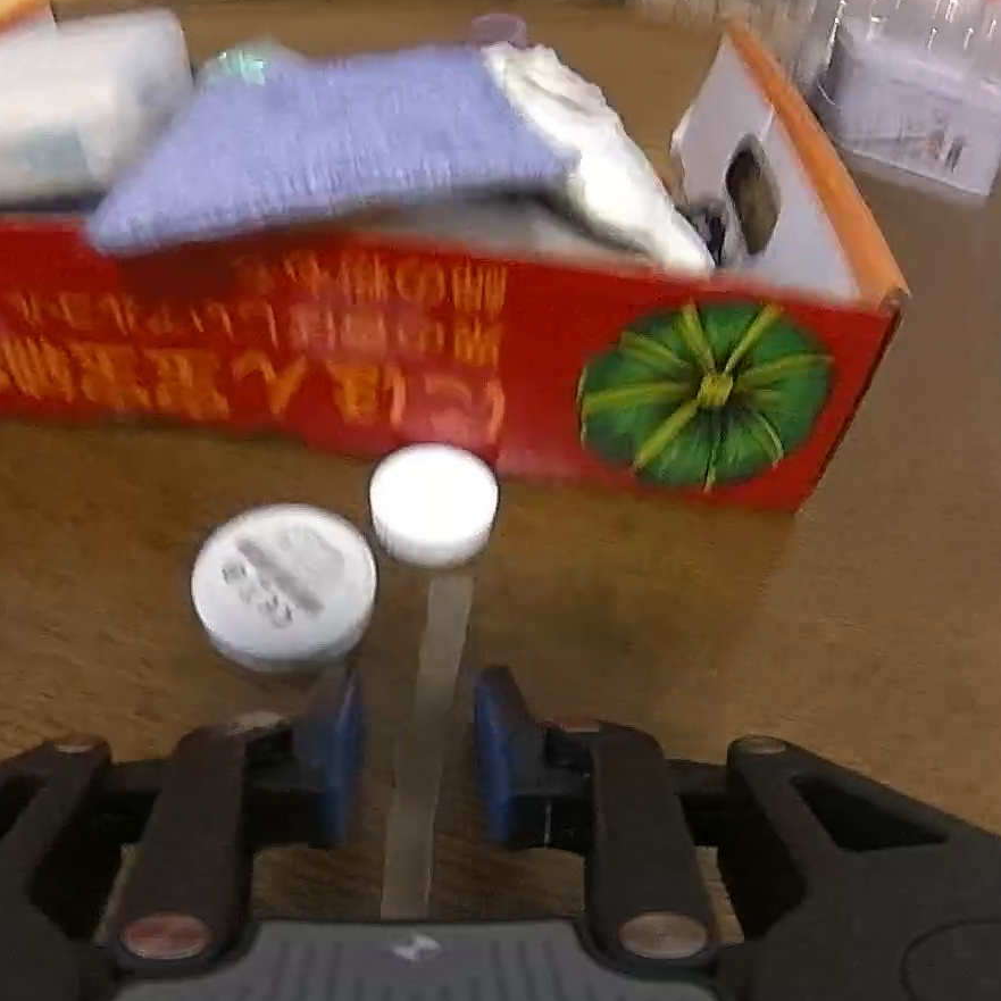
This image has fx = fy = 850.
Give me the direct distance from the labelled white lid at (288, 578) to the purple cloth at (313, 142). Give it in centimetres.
Estimated: 9.5 centimetres.
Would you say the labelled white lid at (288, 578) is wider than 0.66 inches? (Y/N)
Y
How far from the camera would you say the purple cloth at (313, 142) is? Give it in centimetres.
Maybe 17.2 centimetres.
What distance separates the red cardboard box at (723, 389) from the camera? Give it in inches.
Roughly 7.2 inches from the viewpoint.
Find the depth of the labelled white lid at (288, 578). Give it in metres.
Around 0.182 metres.
